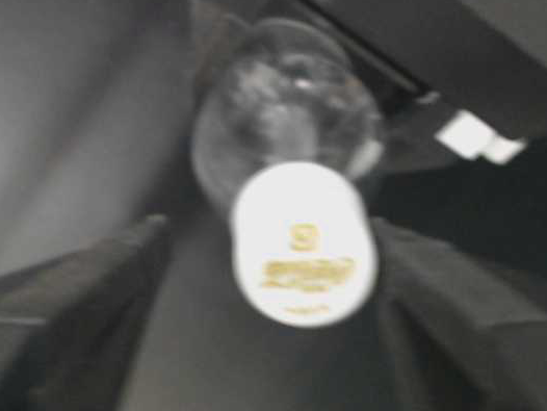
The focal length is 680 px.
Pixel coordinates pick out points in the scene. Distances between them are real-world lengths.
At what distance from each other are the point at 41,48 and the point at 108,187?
73mm

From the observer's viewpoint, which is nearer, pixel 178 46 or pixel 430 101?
pixel 430 101

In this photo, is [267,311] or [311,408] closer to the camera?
[267,311]

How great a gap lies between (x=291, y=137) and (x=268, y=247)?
0.056 m

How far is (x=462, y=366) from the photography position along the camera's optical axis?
0.096 m

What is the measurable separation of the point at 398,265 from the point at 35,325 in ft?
0.213

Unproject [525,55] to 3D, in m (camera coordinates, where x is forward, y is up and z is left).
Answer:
(0.135, 0.030, -0.050)

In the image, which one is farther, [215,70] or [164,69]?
[164,69]

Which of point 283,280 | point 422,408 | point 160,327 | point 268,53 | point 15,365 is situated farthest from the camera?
point 160,327

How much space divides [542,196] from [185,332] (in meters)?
0.201

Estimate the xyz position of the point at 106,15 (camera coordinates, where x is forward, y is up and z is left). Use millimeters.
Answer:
(305, 86, 75)

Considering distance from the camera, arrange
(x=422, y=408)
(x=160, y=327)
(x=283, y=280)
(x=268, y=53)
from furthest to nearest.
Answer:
(x=160, y=327) → (x=268, y=53) → (x=283, y=280) → (x=422, y=408)

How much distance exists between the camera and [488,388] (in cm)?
8.7

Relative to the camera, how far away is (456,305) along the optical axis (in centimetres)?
9.7

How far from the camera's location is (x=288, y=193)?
5.95 inches

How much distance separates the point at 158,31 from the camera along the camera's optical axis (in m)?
0.309

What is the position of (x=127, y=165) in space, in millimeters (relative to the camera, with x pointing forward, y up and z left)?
(332, 19, 72)

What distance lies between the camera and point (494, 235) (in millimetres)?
357

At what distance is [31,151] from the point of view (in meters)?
0.327

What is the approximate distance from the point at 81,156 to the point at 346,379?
19.2 centimetres

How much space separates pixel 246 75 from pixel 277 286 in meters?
0.085

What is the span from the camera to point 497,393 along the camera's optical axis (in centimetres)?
8.4

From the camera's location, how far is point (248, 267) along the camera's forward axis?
0.150 m
